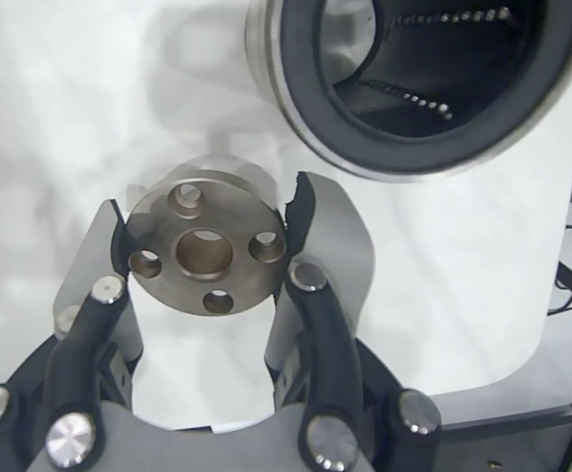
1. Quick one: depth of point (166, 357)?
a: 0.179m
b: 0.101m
a
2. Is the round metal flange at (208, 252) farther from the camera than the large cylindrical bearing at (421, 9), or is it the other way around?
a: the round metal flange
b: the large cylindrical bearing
a
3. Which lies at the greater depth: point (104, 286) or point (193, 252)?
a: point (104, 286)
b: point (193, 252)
b
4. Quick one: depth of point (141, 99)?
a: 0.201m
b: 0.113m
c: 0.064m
b
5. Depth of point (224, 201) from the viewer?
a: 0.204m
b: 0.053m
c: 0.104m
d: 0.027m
c
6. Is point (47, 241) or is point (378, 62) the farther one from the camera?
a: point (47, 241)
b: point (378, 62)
a
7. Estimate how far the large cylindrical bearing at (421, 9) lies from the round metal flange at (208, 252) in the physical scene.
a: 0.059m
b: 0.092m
b
